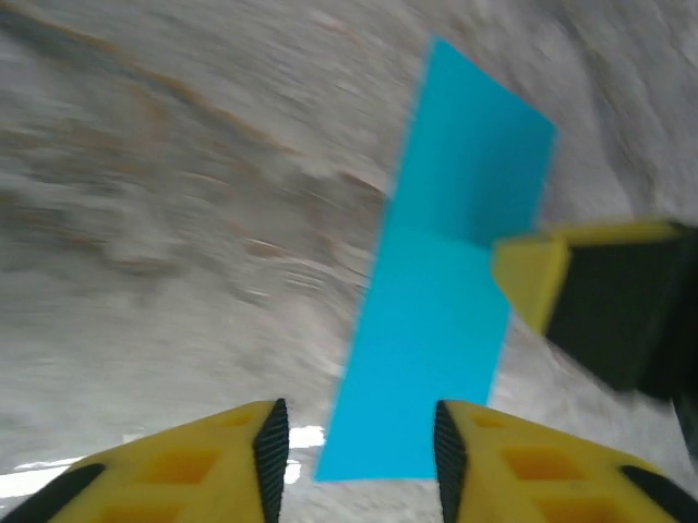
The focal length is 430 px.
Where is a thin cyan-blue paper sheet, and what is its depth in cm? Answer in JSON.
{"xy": [471, 179], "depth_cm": 20.1}
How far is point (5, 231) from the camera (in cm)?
10.9
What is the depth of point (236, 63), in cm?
13.6
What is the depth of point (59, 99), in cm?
11.2
